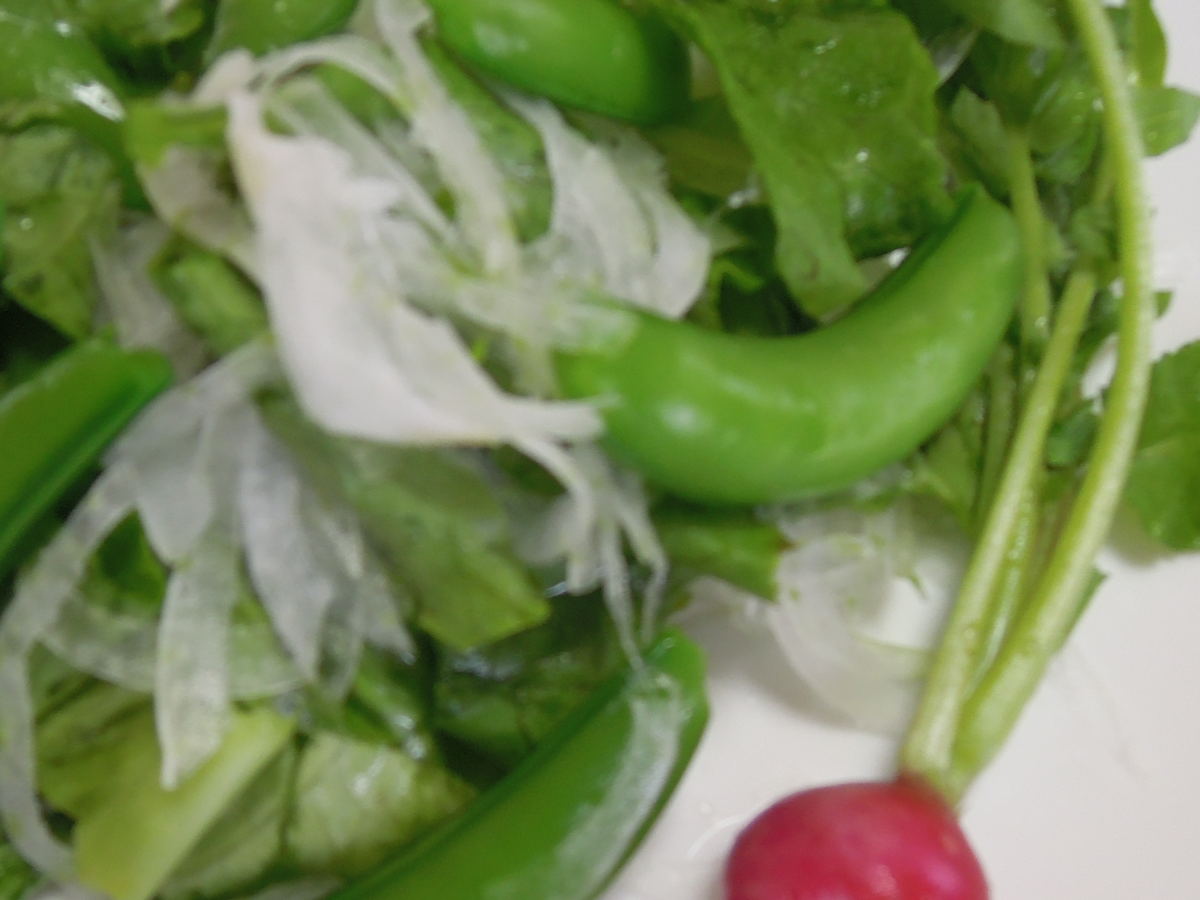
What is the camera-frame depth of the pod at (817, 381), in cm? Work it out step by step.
Edge pixels: (565, 394), (1017, 229)
Physical size parallel to the image plane ≈ 5.1 cm
Size in the image = sqrt((1017 - 565)^2 + (394 - 229)^2) = 481 px
Focal length ≈ 1410 px
Depth = focal length * physical size / size in the image = 1410 * 5.1 / 481 = 15.0 cm
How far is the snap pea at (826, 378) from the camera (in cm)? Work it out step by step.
Edge pixels: (564, 393), (1017, 229)
Physical size parallel to the image plane ≈ 5.1 cm
Size in the image = sqrt((1017 - 564)^2 + (393 - 229)^2) = 482 px
Depth = focal length * physical size / size in the image = 1410 * 5.1 / 482 = 14.9 cm
